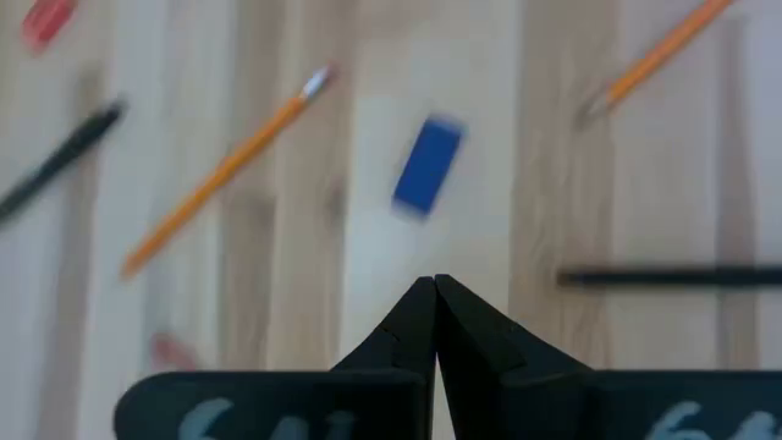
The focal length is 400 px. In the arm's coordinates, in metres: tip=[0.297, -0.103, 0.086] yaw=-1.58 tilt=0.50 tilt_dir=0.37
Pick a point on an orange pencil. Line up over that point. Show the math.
Orange pencil: pixel (631, 75)
Where the gripper would land: (451, 282)
Gap right in the picture ≈ 0.085 m
Gap up in the picture ≈ 0.094 m
Picture right, in the arm's axes = (cos(yaw), sin(yaw)) = (cos(-1.58), sin(-1.58)) = (-0.009, -1.000)
Picture up, in the arm's axes = (-sin(yaw), cos(yaw)) = (1.000, -0.009)
Move = gap right × picture right + gap up × picture up = 0.085 × (-0.009, -1.000) + 0.094 × (1.000, -0.009) = (0.093, -0.086) m
Goal = tip + move = (0.297, -0.103) + (0.093, -0.086) = (0.390, -0.189) m
Length of the move = √(0.093² + (-0.086)²) = 0.127 m
Lined up already (within 0.02 m)? 0.127 ≥ 0.02, so no
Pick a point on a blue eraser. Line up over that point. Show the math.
Blue eraser: pixel (435, 147)
Where the gripper would land: (451, 282)
Gap right in the picture ≈ -0.007 m
Gap up in the picture ≈ 0.066 m
Picture right, in the arm's axes = (cos(yaw), sin(yaw)) = (cos(-1.58), sin(-1.58)) = (-0.009, -1.000)
Picture up, in the arm's axes = (-sin(yaw), cos(yaw)) = (1.000, -0.009)
Move = gap right × picture right + gap up × picture up = -0.007 × (-0.009, -1.000) + 0.066 × (1.000, -0.009) = (0.066, 0.006) m
Goal = tip + move = (0.297, -0.103) + (0.066, 0.006) = (0.363, -0.097) m
Length of the move = √(0.066² + 0.006²) = 0.066 m
Lined up already (within 0.02 m)? 0.066 ≥ 0.02, so no
